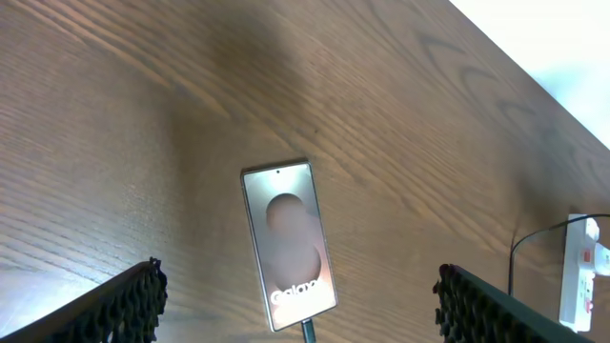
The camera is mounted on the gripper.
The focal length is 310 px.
- end effector tip to the phone distance: 23 cm.
